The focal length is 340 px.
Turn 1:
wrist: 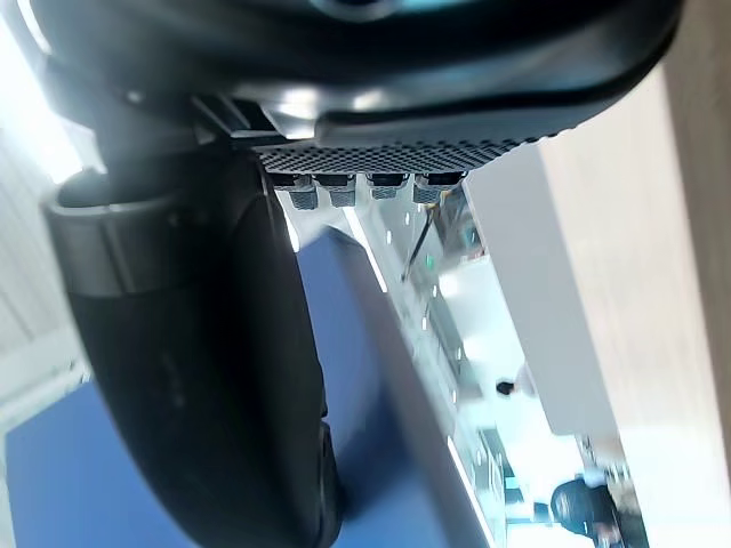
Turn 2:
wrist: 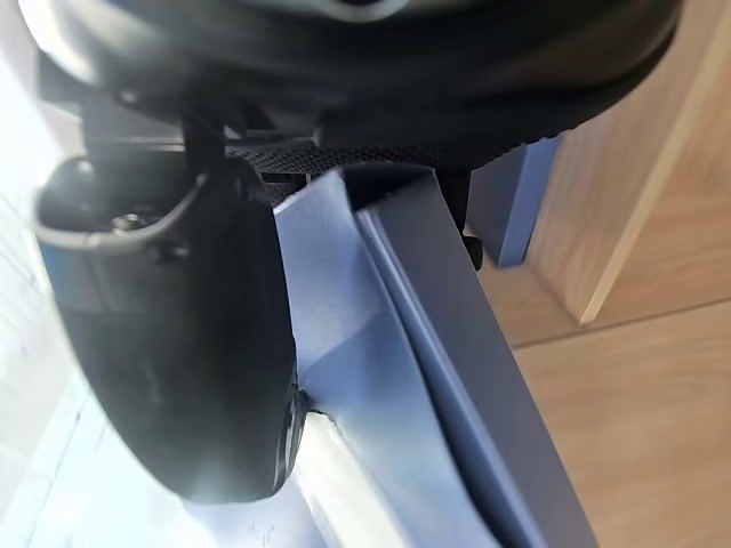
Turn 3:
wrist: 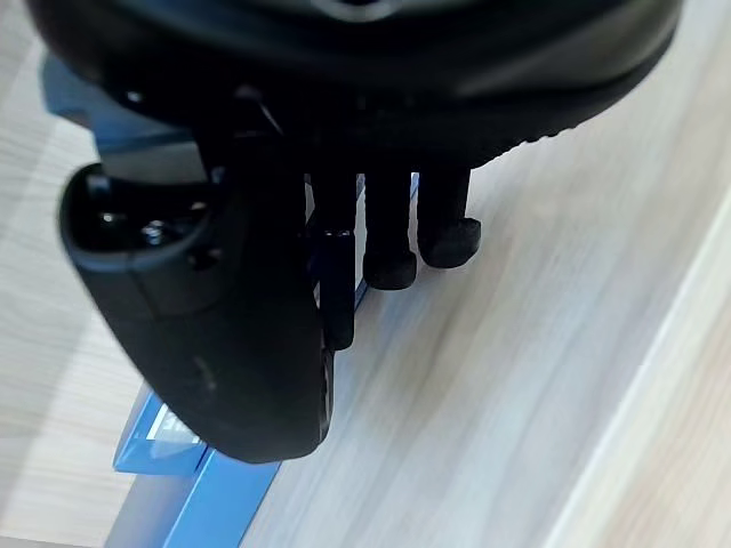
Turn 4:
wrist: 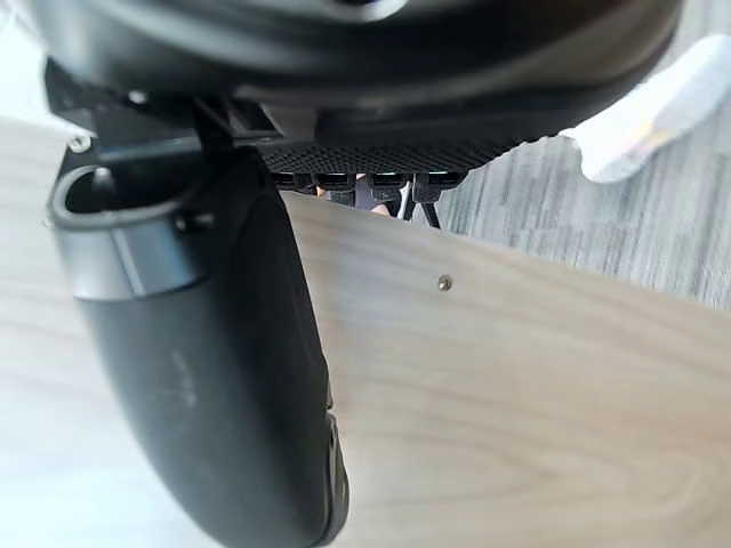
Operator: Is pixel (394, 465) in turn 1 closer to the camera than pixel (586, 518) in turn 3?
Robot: no
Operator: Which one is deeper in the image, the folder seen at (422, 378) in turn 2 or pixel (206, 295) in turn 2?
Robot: folder seen at (422, 378) in turn 2
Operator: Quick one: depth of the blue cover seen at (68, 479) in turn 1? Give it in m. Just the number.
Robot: 0.177
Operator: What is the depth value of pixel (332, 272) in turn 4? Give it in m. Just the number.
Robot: 0.150
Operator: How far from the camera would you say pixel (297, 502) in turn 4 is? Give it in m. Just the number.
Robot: 0.075
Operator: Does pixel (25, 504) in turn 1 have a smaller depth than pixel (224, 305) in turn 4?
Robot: no
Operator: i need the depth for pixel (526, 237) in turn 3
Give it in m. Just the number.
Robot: 0.106
